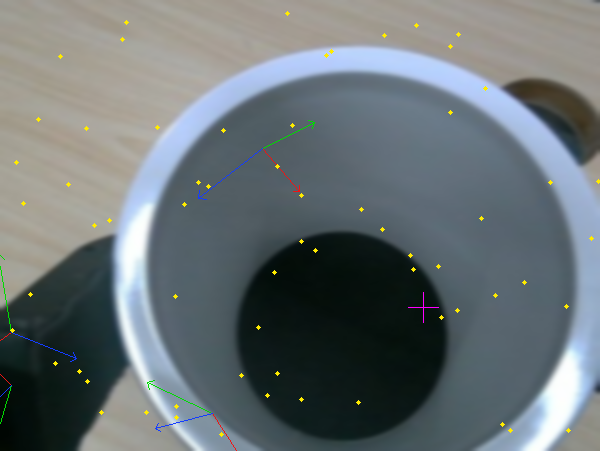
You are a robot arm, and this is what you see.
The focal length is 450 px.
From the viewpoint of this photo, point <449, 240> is 105 mm away.
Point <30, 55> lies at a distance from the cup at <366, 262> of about 210 mm.
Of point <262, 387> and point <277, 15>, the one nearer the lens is point <262, 387>.
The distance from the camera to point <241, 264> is 119 mm.
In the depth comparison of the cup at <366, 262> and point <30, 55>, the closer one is the cup at <366, 262>.
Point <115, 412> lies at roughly 159 mm from the camera.
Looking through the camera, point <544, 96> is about 210 mm away.
